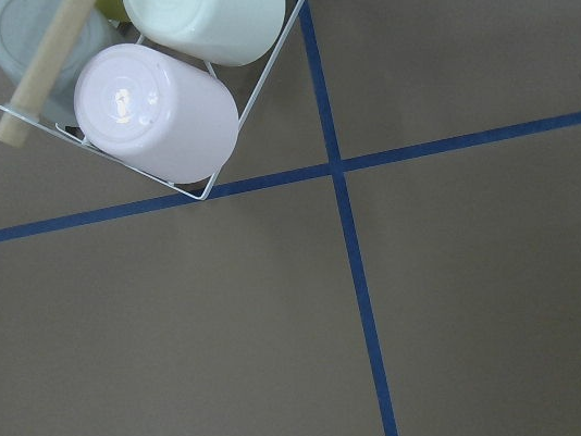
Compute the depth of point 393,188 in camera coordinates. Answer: about 0.407 metres
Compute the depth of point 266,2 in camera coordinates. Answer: about 0.299 metres
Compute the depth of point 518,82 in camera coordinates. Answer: about 0.407 metres
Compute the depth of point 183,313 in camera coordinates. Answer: about 0.408 metres
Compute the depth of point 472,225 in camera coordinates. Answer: about 0.404 metres
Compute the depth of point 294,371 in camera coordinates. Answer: about 0.404 metres
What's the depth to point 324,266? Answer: about 0.406 metres
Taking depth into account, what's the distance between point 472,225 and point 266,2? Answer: about 0.233 metres
